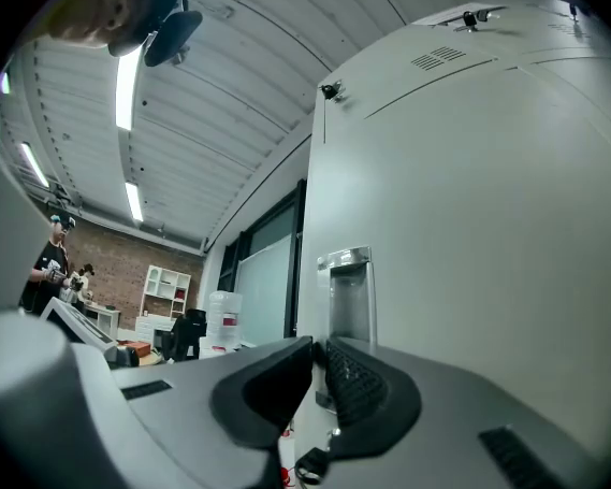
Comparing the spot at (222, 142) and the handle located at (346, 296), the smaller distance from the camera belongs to the handle located at (346, 296).
